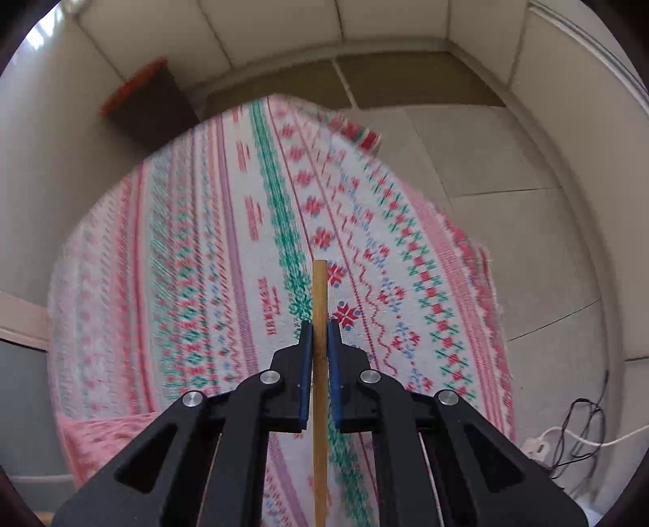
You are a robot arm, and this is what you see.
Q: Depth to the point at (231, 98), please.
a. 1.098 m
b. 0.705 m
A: b
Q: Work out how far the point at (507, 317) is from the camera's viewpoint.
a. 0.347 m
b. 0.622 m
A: a
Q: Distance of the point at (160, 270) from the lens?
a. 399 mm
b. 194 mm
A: b
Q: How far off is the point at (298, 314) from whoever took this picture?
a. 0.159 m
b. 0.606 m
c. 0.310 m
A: a
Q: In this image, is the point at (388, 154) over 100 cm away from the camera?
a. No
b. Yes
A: a
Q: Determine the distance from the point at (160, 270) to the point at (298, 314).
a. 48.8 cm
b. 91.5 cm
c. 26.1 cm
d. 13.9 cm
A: d
